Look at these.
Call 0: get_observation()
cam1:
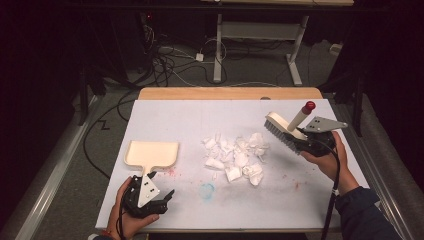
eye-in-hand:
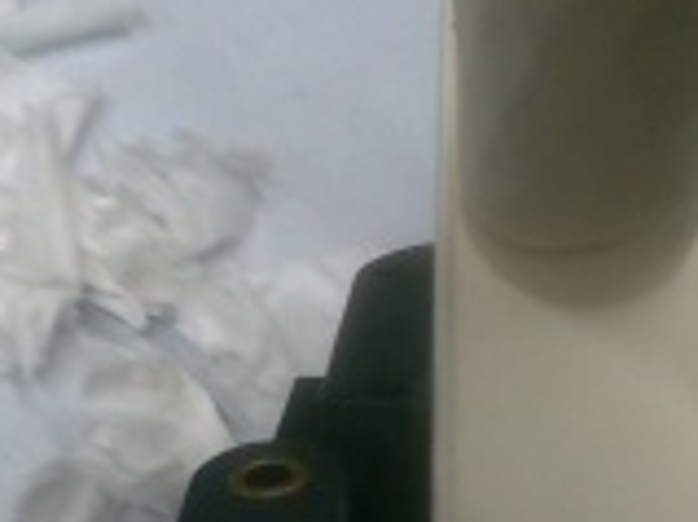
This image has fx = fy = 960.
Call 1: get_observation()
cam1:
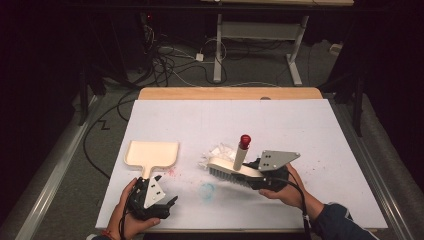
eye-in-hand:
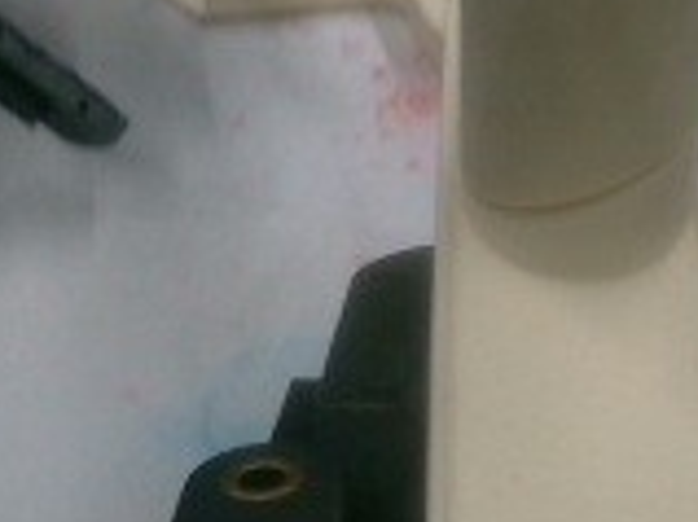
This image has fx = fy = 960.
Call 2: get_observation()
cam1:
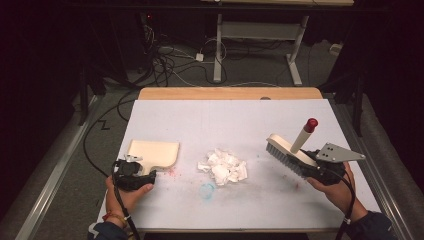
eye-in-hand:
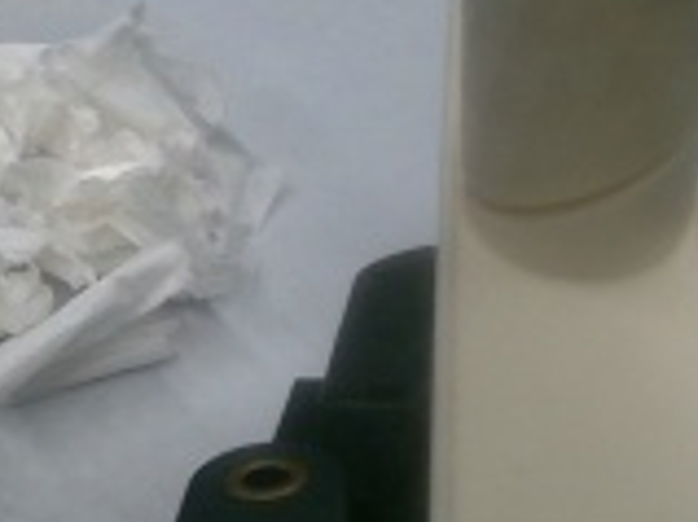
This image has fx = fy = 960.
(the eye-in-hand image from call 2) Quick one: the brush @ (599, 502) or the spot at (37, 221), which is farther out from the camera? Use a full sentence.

Checking the spot at (37, 221) against the brush @ (599, 502), the farther from the camera turns out to be the spot at (37, 221).

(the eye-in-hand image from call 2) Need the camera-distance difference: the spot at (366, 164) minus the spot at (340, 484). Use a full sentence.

The front-to-back separation from the spot at (340, 484) back to the spot at (366, 164) is 243 mm.

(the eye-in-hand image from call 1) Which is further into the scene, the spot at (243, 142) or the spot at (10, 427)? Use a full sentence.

Between the spot at (10, 427) and the spot at (243, 142), the one that lies farther from the camera is the spot at (243, 142).

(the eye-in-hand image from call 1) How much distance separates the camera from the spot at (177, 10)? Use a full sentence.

The spot at (177, 10) has a depth from the camera of 359 mm.

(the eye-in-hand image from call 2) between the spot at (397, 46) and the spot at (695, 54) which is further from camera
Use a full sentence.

Between the spot at (397, 46) and the spot at (695, 54), the greater distance from the camera belongs to the spot at (397, 46).

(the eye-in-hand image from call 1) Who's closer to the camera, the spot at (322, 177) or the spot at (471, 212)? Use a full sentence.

Of the spot at (322, 177) and the spot at (471, 212), the lower depth value goes to the spot at (471, 212).

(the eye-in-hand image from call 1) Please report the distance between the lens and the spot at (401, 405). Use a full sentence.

Looking through the camera, the spot at (401, 405) is about 81 mm away.

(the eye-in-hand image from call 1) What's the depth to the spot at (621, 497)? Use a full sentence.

Measured from the camera, the spot at (621, 497) is 73 mm away.

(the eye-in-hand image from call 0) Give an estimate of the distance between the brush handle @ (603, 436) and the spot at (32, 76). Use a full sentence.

The distance separating the brush handle @ (603, 436) and the spot at (32, 76) is roughly 247 mm.

